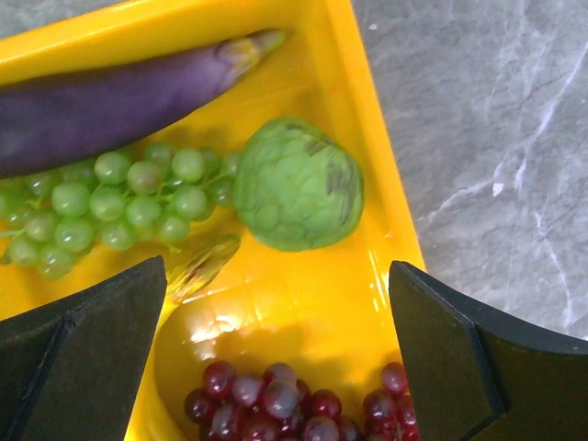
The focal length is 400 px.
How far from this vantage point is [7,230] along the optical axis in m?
0.228

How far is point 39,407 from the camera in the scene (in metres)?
0.075

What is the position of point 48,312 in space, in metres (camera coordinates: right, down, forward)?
(-0.057, 0.022, 0.092)

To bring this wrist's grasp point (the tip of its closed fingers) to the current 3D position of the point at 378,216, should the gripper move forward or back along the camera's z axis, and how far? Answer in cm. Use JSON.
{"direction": "forward", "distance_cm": 6.9}

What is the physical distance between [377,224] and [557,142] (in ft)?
0.477

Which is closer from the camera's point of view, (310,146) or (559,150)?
(310,146)

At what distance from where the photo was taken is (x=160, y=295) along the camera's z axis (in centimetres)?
14.4

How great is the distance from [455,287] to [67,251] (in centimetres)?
24.1

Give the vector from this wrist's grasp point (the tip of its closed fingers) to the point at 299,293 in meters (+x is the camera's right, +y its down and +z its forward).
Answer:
(0.010, 0.030, 0.114)

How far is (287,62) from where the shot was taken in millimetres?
248

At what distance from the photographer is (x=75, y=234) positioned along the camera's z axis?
211mm

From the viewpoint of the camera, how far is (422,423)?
0.368 feet

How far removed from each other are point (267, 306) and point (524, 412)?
208 millimetres

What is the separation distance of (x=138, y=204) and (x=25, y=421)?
0.510ft

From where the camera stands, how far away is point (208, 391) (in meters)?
0.233

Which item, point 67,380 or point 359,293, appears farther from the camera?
point 359,293

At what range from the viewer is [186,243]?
254 mm

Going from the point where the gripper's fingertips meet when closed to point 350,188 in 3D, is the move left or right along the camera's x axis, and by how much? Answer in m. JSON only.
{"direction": "right", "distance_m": 0.033}

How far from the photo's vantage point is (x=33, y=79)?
0.196 m

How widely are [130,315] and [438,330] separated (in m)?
0.086

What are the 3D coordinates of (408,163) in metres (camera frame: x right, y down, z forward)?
(0.075, -0.037, 0.262)

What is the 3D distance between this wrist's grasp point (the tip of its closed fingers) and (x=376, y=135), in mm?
89

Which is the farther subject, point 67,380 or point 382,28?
point 382,28

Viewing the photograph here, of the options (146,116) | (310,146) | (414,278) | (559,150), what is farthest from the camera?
(559,150)

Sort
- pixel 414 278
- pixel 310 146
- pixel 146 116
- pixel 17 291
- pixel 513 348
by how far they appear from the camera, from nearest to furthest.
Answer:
pixel 513 348 < pixel 414 278 < pixel 310 146 < pixel 146 116 < pixel 17 291

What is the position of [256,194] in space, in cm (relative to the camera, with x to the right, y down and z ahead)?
(-1.8, -1.3, 19.3)

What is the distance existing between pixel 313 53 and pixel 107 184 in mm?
143
